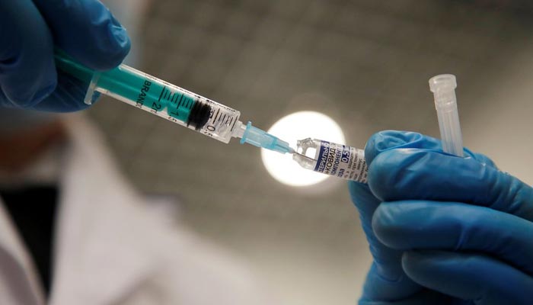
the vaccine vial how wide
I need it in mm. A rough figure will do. 10
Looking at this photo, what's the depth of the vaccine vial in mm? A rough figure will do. 186
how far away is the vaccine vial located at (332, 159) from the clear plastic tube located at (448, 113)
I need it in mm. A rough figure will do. 38
